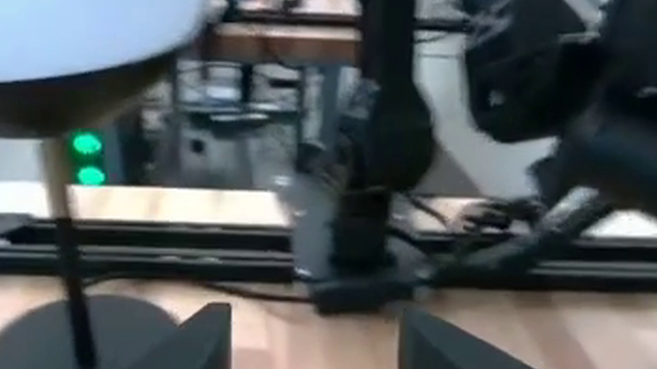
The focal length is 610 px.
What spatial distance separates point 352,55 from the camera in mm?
1541

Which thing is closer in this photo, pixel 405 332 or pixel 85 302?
pixel 405 332

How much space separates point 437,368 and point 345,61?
1490mm

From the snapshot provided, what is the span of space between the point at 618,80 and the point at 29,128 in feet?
0.933

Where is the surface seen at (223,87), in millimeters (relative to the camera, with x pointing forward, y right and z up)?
(2938, -512, 463)

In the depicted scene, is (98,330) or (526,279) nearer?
(98,330)

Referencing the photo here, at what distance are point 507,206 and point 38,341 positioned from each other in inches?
17.95

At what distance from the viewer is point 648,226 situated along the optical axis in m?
0.696

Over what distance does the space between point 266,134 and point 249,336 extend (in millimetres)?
2422

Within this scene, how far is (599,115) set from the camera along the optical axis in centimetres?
32.0

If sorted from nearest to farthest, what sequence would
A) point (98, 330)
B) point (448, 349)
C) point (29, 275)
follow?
point (448, 349) → point (98, 330) → point (29, 275)

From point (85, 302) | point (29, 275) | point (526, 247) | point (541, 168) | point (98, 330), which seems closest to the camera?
point (541, 168)

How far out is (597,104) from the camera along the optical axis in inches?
12.75

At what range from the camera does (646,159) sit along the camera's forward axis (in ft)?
1.002

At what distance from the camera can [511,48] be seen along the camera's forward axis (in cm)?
35.2

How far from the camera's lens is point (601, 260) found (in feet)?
2.042

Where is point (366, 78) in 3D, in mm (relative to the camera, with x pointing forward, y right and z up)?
(499, 28, 84)

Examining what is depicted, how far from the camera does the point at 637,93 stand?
0.310 m

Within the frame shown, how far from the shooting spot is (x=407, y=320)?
0.336 ft

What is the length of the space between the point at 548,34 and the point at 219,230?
1.182 ft

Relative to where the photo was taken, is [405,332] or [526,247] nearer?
[405,332]

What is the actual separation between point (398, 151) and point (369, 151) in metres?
0.023

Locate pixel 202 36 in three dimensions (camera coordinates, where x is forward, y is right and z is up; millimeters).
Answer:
(1523, -316, 366)
